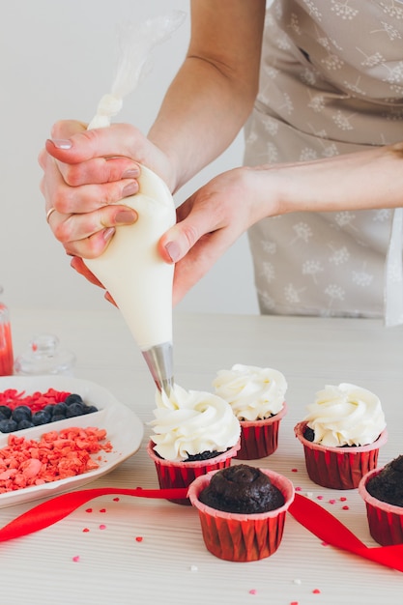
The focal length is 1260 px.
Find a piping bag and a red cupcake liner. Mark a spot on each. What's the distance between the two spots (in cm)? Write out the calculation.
Piping bag: pixel (156, 216), depth ≈ 93.1 cm
Red cupcake liner: pixel (242, 526), depth ≈ 88.8 cm
Offset across the image ≈ 23.0 cm
Depth offset = 93.1 − 88.8 = 4.3 cm
Distance = √(offset across the image² + depth offset²) = √(23.0² + 4.3²) = 23.4 cm
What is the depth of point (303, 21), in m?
1.280
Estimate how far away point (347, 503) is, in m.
0.972
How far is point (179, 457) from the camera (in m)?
0.974
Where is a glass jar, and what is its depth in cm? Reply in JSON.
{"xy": [44, 358], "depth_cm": 124.2}
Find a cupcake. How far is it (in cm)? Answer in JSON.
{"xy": [191, 437], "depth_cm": 97.2}
